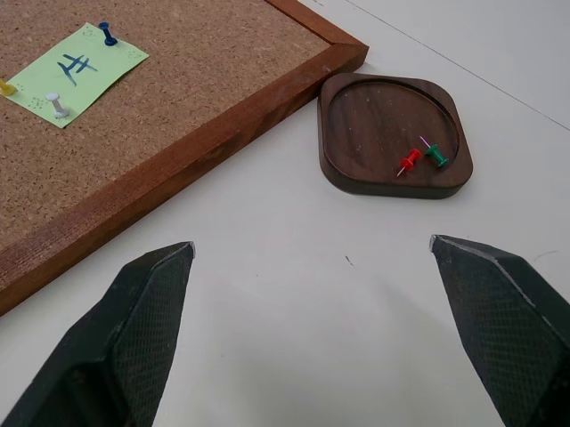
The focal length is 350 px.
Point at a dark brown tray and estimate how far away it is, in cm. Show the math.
Location: (374, 116)
Endpoints: (318, 131), (466, 141)
Size in the image = sqrt((466 - 318)**2 + (141 - 131)**2) = 148 px
Actual size ~ 9.1 cm
Depth = focal length * actual size / size in the image = 350 * 9.1 / 148 = 21.5 cm
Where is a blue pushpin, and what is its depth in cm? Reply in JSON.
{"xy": [108, 36], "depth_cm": 21.9}
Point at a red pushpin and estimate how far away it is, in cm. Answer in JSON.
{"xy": [410, 162], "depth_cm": 19.1}
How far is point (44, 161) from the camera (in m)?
0.176
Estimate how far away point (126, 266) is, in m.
0.075
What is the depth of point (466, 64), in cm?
27.3
